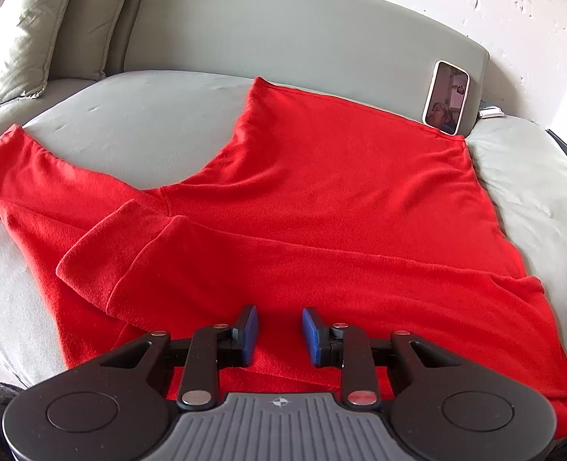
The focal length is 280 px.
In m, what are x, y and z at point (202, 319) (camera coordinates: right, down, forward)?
(-0.042, 0.046, 0.136)

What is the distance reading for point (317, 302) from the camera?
0.555 feet

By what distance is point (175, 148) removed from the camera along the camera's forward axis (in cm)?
28.7

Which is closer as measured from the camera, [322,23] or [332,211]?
[332,211]

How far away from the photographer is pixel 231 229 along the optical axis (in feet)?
0.680

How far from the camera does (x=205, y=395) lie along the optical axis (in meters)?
0.058

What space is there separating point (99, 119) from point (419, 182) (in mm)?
443

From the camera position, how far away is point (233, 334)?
10.0 centimetres

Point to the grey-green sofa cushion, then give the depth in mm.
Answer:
(133, 132), 303 mm

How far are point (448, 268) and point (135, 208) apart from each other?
0.243 meters

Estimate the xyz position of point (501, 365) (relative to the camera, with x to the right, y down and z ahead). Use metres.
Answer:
(0.162, 0.096, 0.144)

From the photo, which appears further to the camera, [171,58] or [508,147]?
[171,58]

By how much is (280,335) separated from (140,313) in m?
0.074

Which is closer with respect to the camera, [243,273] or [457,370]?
[457,370]

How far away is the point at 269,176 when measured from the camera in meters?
0.271

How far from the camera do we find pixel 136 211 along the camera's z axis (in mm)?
171

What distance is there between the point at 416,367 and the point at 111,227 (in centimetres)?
17.3

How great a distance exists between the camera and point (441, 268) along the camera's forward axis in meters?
0.202

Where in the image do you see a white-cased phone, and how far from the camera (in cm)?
[446,98], 46.9 cm
